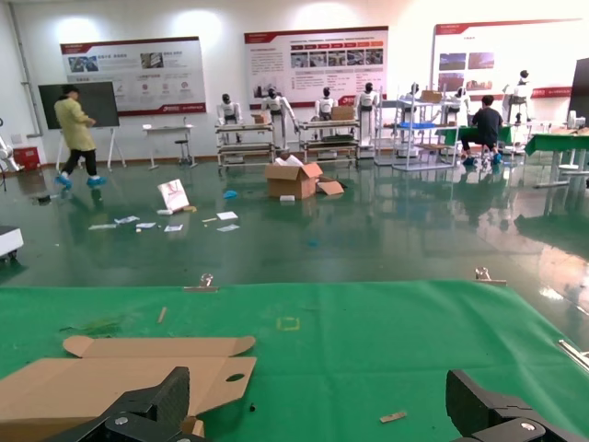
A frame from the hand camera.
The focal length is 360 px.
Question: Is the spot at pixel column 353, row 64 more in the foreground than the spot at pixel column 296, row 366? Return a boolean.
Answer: False

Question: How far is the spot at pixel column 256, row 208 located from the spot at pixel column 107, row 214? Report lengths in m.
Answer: From the spot at pixel column 256, row 208 to the spot at pixel column 107, row 214 it is 1.73 m.

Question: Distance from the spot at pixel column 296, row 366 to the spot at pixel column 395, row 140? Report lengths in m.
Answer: The spot at pixel column 395, row 140 and the spot at pixel column 296, row 366 sit about 6.52 m from each other.

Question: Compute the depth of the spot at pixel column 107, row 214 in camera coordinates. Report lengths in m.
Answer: Looking through the camera, the spot at pixel column 107, row 214 is about 4.18 m away.

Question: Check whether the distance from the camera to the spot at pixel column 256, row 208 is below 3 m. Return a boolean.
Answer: False

